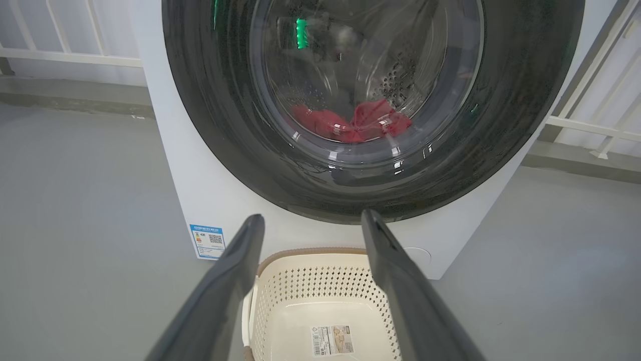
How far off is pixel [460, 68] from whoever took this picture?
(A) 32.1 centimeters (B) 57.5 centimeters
A
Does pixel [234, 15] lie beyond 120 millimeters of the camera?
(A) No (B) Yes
B
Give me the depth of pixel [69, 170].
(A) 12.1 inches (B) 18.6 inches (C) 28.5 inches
C
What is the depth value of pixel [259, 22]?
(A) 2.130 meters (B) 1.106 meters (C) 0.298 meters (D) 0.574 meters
C
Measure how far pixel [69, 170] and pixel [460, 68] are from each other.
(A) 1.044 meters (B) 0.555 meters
A
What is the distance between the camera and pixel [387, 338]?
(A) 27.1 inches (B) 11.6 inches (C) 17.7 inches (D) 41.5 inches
C
